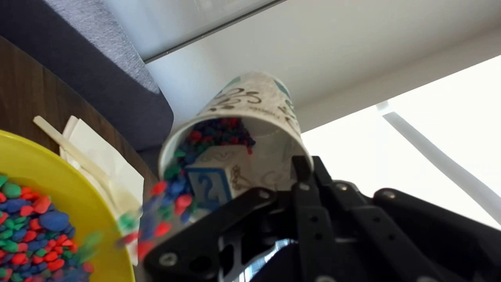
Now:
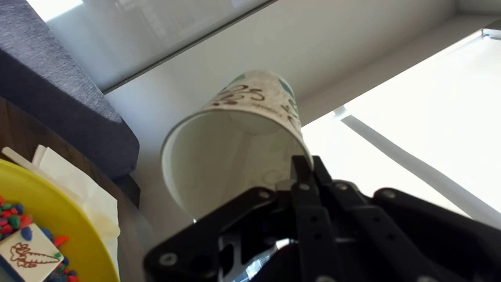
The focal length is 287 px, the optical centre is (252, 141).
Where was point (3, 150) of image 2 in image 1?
[34, 119]
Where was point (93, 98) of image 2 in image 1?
[134, 66]
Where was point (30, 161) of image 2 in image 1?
[61, 132]
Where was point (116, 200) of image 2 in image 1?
[142, 178]
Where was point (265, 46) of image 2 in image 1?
[311, 28]
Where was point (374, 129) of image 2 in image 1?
[418, 130]
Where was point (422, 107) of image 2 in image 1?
[478, 112]
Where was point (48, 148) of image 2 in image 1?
[80, 120]
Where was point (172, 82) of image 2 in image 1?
[212, 58]
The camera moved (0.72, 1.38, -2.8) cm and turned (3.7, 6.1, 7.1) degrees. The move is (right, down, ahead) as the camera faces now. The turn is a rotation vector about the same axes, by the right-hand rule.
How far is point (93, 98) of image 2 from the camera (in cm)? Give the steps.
Match in image 1: (134, 66)
Lens distortion: small
Without the rotation = (134, 66) rotated by (-3.7, -6.1, -7.1) degrees = (91, 100)
Parallax in x = 91 - 93 = -2 px, too small to triangulate
Depth by eye ≈ 123.8 cm
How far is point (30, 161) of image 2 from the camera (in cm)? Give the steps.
Match in image 1: (61, 132)
Lens distortion: small
Without the rotation = (61, 132) rotated by (-3.7, -6.1, -7.1) degrees = (14, 178)
Parallax in y = 178 - 161 = 17 px
Pixels from centre = 178 - 141 = 37 px
Depth = (focal length · move down - pixels from centre · move ahead) / parallax = (287 · 1.38 - 37 · (-2.8)) / 17 = (396.06 - (-103.6)) / 17 = 499.66 / 17 = 29.4 cm
